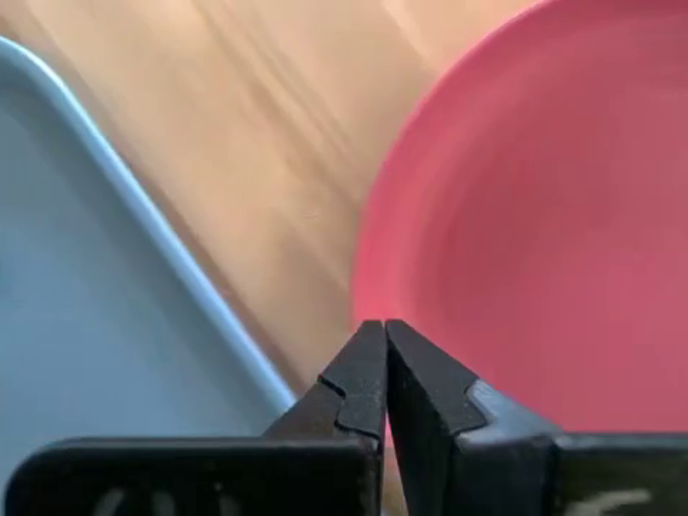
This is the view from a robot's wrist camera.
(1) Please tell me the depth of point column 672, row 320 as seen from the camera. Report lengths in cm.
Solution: Somewhere near 21 centimetres.
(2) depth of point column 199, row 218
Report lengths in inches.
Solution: Around 9 inches.
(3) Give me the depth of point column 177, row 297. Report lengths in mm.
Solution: Point column 177, row 297 sits about 231 millimetres away.
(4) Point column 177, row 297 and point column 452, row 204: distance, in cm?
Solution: roughly 14 centimetres
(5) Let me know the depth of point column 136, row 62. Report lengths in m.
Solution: It's roughly 0.22 metres from the lens.
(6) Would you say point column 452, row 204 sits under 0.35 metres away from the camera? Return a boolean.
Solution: True
